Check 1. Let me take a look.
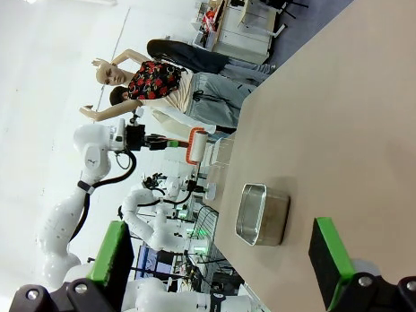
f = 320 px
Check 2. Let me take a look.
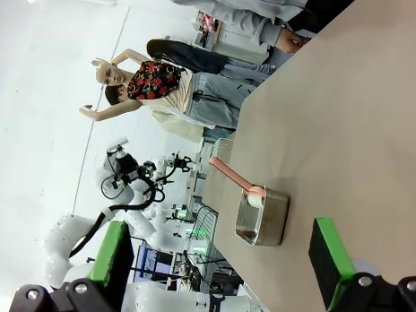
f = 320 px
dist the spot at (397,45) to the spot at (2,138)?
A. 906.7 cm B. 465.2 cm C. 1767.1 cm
B.
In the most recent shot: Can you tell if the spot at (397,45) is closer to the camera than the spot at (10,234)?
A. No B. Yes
B.
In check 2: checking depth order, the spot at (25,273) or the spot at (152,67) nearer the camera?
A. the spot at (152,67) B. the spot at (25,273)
A.
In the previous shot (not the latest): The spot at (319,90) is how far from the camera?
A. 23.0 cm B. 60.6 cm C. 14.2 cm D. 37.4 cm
B.
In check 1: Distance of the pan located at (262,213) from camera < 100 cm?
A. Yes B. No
A.
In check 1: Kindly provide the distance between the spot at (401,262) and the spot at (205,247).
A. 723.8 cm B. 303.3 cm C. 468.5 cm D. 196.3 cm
D.
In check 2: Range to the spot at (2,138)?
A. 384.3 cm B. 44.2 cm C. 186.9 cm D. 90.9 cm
A.
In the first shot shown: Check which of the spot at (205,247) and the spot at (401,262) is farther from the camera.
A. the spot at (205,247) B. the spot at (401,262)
A.
